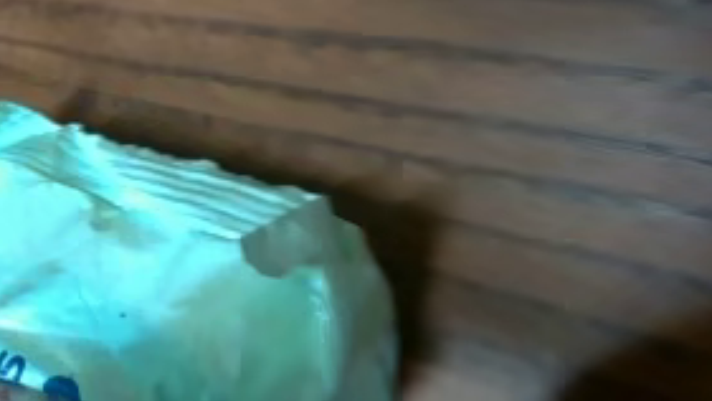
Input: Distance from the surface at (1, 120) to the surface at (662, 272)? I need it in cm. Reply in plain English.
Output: Between the surface at (662, 272) and the surface at (1, 120), the distance is 8.4 cm.
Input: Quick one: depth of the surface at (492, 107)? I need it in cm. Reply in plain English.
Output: Seen from the camera, the surface at (492, 107) lies at a depth of 9.7 cm.
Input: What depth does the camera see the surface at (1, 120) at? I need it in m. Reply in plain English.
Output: From where the picture was taken, the surface at (1, 120) is about 0.108 m away.
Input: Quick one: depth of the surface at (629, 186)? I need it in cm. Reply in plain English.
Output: The surface at (629, 186) has a depth from the camera of 9.3 cm.
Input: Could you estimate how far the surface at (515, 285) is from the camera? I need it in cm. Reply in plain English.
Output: From the viewpoint of this photo, the surface at (515, 285) is 10.0 cm away.
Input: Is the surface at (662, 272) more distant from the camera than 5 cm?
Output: Yes
